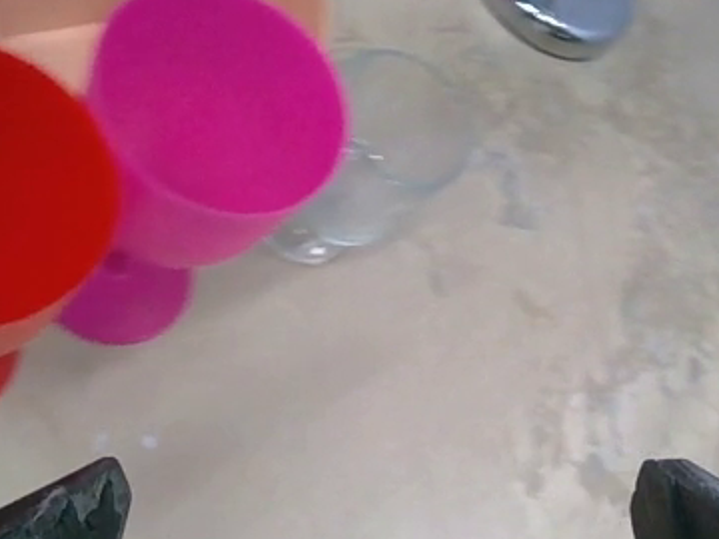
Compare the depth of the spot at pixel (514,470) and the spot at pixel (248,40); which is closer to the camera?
The spot at pixel (248,40).
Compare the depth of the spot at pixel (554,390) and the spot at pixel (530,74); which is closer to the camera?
The spot at pixel (554,390).
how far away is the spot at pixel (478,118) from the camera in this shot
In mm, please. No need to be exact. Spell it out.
Five hundred fifty-seven millimetres.
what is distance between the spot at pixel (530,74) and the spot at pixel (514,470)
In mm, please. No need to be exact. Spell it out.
Two hundred seventy-six millimetres.
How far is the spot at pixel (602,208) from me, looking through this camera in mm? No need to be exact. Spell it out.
Five hundred eighty-three millimetres.
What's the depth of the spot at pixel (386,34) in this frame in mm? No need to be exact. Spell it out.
Five hundred forty-eight millimetres.
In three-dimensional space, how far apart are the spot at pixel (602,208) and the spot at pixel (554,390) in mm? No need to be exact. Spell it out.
One hundred forty-five millimetres.
